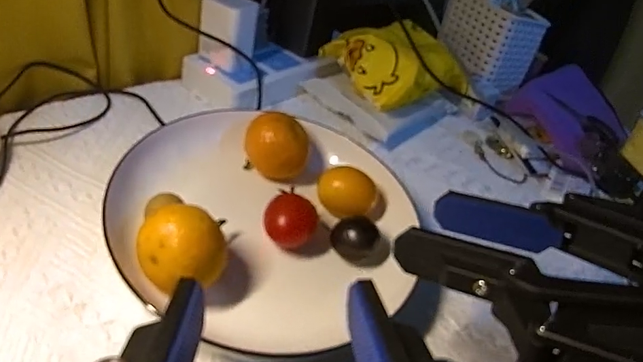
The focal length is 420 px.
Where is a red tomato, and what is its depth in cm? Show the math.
Pixel: (291, 220)
Opposite edges: (271, 200), (309, 239)
Apparent size = √((309 - 271)² + (239 - 200)²) = 54 px
Physical size ≈ 2.9 cm
Depth = focal length · physical size / apparent size = 420 · 2.9 / 54 = 22.6 cm
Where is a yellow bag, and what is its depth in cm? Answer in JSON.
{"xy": [391, 69], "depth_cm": 32.4}
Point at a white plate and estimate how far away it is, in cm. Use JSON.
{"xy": [269, 327], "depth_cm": 19.4}
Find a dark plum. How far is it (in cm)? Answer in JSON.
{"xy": [355, 239], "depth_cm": 22.2}
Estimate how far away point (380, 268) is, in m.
0.230
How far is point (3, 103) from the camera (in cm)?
28.1
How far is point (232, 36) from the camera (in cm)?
30.7
